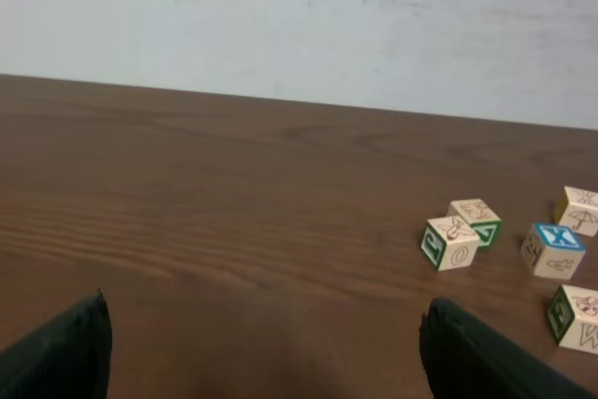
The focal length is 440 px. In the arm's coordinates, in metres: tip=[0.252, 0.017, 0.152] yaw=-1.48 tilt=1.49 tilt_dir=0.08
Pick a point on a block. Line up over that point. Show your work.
Block: at (583, 314)
Spot straight below the gripper: below the image
Offset right in the image ~ 0.209 m
Offset up in the image ~ 0.122 m
Image right, in the arm's axes = (cos(yaw), sin(yaw)) = (cos(-1.48), sin(-1.48)) = (0.091, -0.996)
Image up, in the arm's axes = (-sin(yaw), cos(yaw)) = (0.996, 0.091)
Move = offset right * image right + offset up * image up = 0.209 * (0.091, -0.996) + 0.122 * (0.996, 0.091) = (0.141, -0.197) m
New position = tip + move = (0.252, 0.017) + (0.141, -0.197) = (0.393, -0.180) m
Length of the move = sqrt(0.141**2 + (-0.197)**2) = 0.242 m
Lined up already (within 0.02 m)? 0.242 >= 0.02, so no
